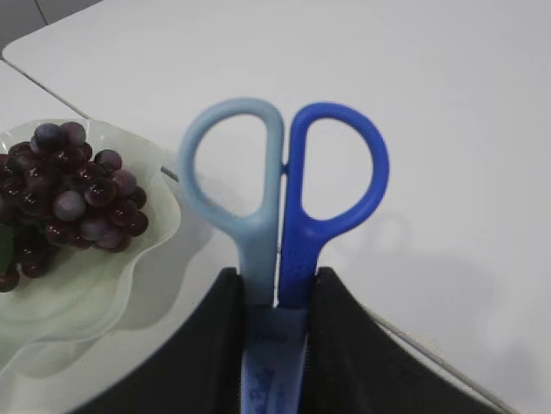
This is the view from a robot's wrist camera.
The grapes at pixel (82, 184) is how far from the camera? Report lengths in centimeters. A rough figure will do.
=> 26 centimetres
Give me the depth of the surface at (534, 370). Report lengths in centimeters. A rough figure will do.
=> 25 centimetres
Under 20 centimetres from the camera, the surface at (139, 188)?
=> no
Which has more distance from the camera: the surface at (184, 202) or the surface at (506, 249)?
=> the surface at (184, 202)
